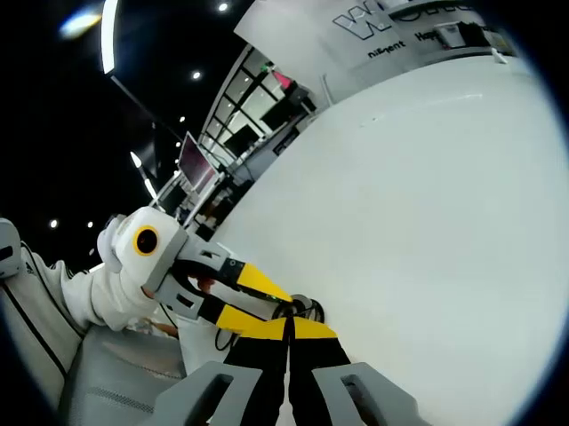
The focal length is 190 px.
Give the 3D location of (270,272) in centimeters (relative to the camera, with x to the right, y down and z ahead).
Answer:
(-2.0, 5.9, 22.9)

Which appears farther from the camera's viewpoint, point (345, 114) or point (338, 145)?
point (345, 114)

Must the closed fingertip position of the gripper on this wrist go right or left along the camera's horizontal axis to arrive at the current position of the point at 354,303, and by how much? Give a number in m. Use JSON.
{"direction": "right", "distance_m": 0.046}

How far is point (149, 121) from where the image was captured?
16.55 inches

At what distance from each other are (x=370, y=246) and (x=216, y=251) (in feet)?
0.462

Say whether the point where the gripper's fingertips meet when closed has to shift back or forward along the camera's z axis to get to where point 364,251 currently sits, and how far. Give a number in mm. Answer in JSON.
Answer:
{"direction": "forward", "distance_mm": 27}

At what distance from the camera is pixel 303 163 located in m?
0.451

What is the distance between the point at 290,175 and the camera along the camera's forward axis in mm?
457

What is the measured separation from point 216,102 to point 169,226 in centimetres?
442.5

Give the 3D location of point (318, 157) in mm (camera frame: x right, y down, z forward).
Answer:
(73, -157, 408)

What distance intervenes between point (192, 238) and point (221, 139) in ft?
16.886

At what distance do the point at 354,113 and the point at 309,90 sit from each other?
75.34 inches

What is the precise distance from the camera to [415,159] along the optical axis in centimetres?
17.6

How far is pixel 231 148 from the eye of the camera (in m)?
2.507

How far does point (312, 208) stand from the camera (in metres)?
0.269

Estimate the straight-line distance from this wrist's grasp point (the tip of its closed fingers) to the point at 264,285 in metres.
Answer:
0.032

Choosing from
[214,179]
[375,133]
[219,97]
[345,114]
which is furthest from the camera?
[219,97]

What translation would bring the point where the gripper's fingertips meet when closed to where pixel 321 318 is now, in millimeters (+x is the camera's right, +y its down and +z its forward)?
(22, 9, 5)

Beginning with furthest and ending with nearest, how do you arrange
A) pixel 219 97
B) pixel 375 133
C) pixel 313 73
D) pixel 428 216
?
pixel 219 97
pixel 313 73
pixel 375 133
pixel 428 216

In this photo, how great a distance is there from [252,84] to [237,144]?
5.094 feet

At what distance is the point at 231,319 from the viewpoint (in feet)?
0.424

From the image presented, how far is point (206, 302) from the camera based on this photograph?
0.139 meters

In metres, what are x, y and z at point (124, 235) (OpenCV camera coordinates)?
(-0.136, 0.008, 0.114)

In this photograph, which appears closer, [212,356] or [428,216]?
[428,216]

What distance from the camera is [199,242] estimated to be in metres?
0.175

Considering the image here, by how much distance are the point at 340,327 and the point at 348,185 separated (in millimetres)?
185
